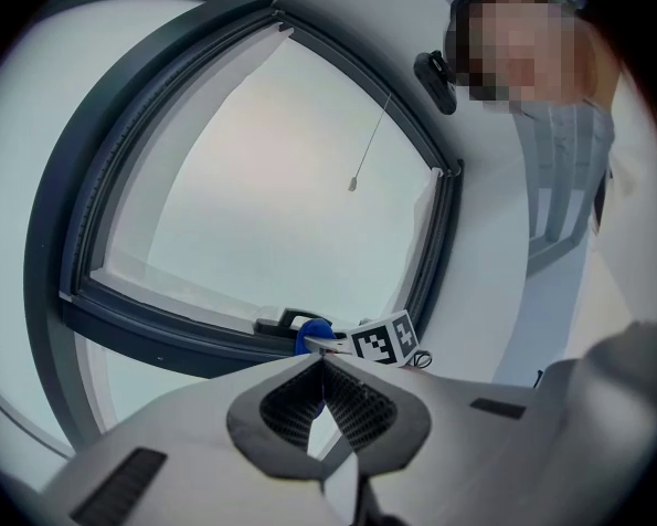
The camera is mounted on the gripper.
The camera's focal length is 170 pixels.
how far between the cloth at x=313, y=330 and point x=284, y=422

247 mm

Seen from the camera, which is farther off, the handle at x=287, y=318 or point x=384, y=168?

Point x=384, y=168

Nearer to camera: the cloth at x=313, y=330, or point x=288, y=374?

Point x=288, y=374

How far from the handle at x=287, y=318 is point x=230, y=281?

138 mm

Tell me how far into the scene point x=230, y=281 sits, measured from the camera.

294 mm

